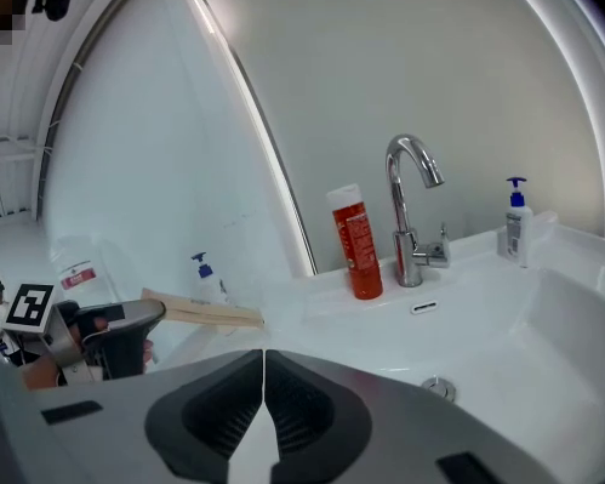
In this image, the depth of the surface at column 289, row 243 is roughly 19 in.
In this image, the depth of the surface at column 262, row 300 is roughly 18 in.
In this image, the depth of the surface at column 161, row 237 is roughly 20 in.
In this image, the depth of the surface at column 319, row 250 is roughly 23 in.
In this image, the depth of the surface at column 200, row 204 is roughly 18 in.
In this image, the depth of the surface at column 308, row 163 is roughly 21 in.
